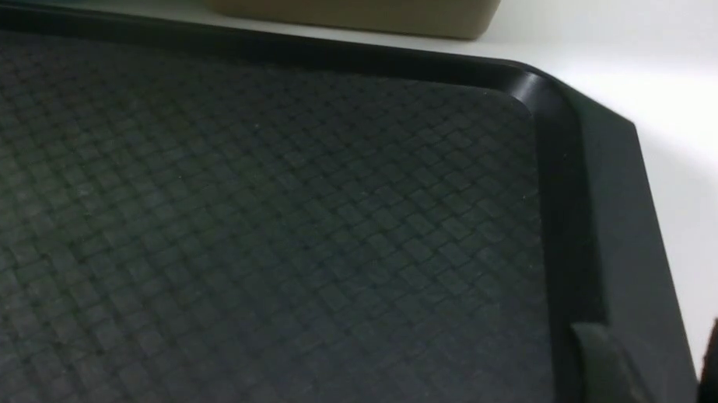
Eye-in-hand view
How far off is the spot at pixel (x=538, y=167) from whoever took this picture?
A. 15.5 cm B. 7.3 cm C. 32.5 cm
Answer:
C
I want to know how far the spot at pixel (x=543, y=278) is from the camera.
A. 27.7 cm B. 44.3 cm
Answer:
A
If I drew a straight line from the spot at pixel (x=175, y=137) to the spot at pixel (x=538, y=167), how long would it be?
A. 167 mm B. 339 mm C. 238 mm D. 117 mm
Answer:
A
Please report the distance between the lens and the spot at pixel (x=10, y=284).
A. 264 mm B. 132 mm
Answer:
A
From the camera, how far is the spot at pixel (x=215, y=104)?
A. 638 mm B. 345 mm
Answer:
B
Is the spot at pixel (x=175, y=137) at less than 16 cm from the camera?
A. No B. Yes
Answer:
A
